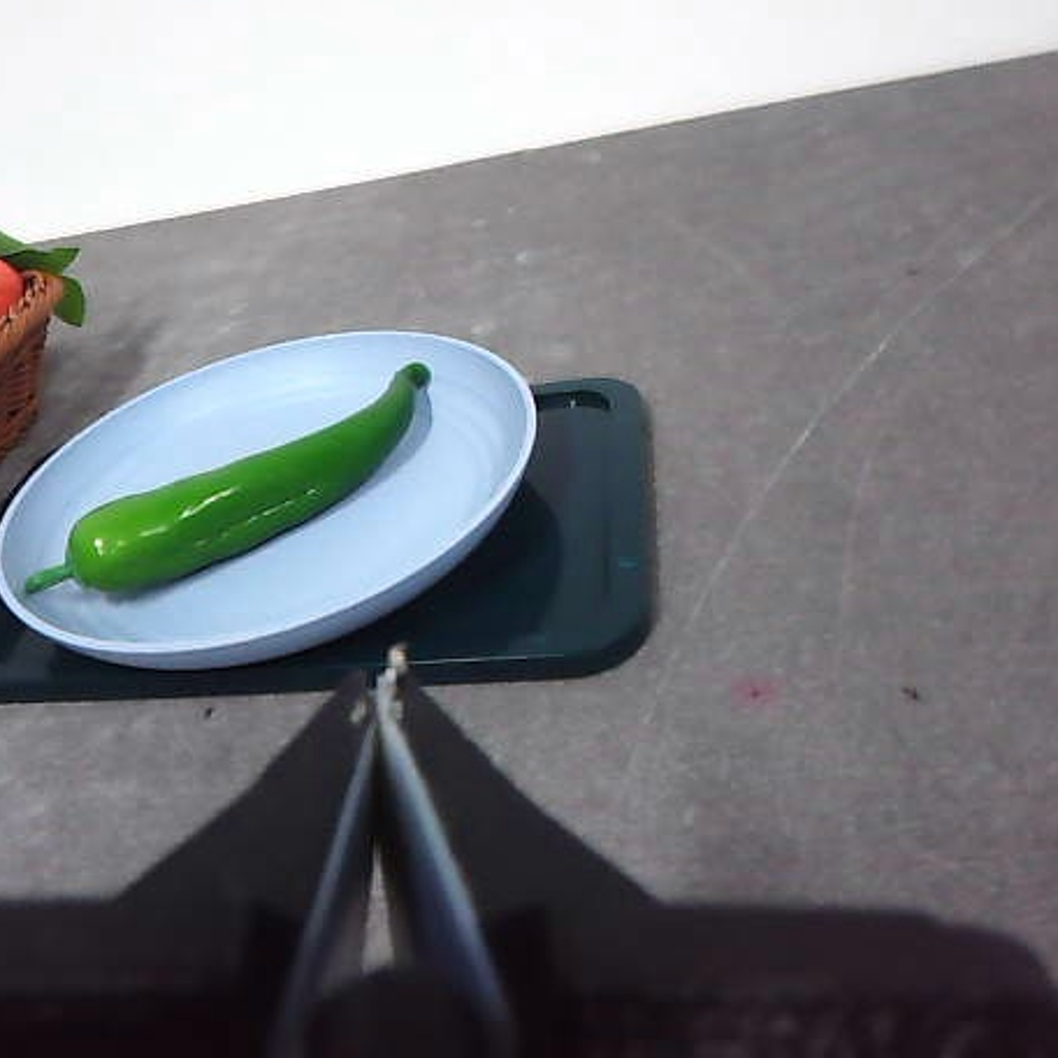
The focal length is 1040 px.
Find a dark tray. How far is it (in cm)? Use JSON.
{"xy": [548, 599], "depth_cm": 31.6}
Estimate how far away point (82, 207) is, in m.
0.80
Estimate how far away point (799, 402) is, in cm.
38.3
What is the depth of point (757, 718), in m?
0.27
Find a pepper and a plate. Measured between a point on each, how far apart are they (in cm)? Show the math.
Pepper: at (151, 537), depth ≈ 35.0 cm
Plate: at (337, 571), depth ≈ 35.2 cm
Offset across the image ≈ 6.3 cm
Depth offset = 35.2 − 35.0 = 0.2 cm
Straight-line distance = √(offset across the image² + depth offset²) = √(6.3² + 0.2²) = 6.3 cm
